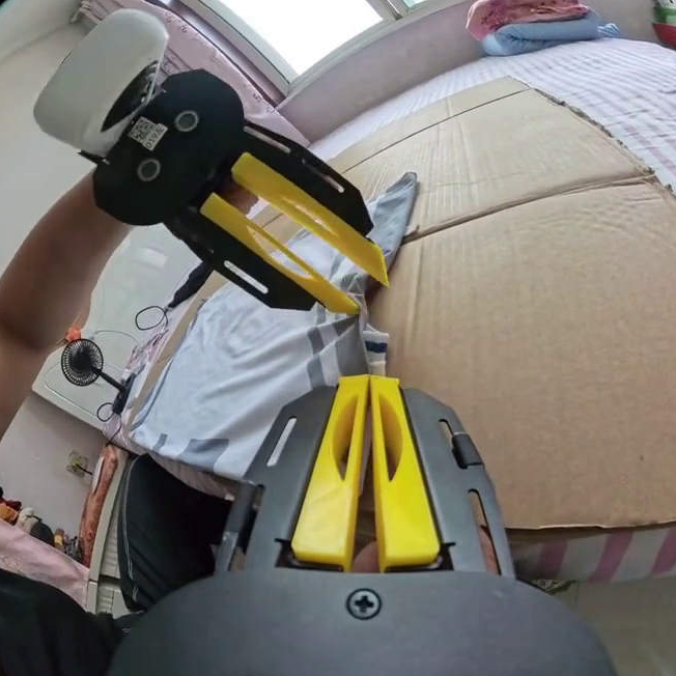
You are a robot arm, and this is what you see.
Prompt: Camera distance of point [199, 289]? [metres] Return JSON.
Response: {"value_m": 1.755}

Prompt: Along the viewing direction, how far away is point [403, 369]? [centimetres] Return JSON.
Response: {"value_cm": 31.8}

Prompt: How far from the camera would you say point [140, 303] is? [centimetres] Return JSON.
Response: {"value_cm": 219.0}

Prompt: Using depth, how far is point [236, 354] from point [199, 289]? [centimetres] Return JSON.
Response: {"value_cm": 131.3}

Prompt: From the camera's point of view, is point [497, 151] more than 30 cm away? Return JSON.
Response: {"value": true}

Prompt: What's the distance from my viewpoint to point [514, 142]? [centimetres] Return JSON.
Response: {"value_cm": 46.4}

